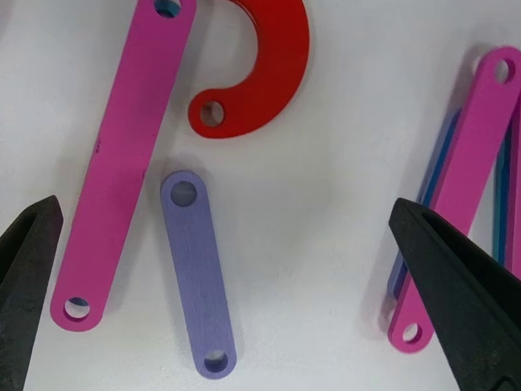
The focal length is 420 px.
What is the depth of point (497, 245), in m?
0.193
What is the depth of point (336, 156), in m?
0.174
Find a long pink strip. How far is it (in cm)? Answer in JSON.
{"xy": [124, 162], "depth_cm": 15.3}
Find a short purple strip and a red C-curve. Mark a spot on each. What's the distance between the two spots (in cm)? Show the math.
Short purple strip: at (198, 274), depth ≈ 16.7 cm
Red C-curve: at (267, 70), depth ≈ 15.6 cm
Difference in the image plane ≈ 8.0 cm
Depth difference = 16.7 - 15.6 = 1.1 cm
Total distance = sqrt(difference in the image plane^2 + depth difference^2) = sqrt(8.0^2 + 1.1^2) = 8.1 cm
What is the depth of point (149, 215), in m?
0.167
